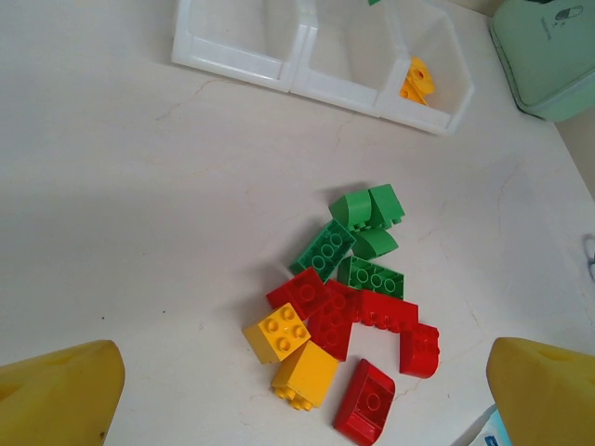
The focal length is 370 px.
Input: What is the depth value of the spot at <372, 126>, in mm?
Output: Roughly 460 mm from the viewpoint.
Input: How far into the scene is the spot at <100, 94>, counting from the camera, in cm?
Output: It's 31.5 cm away.
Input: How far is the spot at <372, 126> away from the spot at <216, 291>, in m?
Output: Best guess: 0.289 m.
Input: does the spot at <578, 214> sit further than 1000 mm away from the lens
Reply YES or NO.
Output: NO.
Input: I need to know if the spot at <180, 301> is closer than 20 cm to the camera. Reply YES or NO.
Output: NO.
